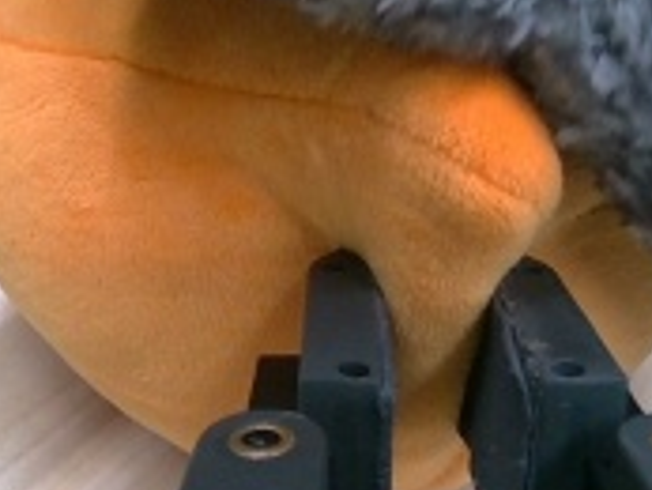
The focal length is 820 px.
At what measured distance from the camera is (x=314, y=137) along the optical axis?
0.086 meters

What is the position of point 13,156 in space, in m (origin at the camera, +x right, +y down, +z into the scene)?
(-0.039, -0.011, 0.104)

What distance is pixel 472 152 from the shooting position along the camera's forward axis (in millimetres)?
77

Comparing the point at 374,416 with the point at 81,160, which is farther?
the point at 81,160

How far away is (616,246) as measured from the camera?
0.341 feet

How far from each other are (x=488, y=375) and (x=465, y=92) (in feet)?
0.104

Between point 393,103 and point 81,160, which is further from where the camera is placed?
point 81,160

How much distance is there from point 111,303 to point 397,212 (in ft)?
0.140

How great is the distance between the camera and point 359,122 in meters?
0.082

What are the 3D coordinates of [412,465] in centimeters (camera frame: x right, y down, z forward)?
(1.2, 2.9, 10.8)

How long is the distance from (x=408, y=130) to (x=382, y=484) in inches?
1.33

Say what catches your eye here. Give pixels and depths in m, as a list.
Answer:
- orange plush toy [175, 179]: 0.099 m

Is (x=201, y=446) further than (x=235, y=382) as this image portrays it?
No

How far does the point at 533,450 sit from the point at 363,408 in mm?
16

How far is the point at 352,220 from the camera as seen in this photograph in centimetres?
9.1

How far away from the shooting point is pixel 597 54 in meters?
0.082

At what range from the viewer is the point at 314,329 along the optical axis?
8.3cm

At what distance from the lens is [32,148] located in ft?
0.339
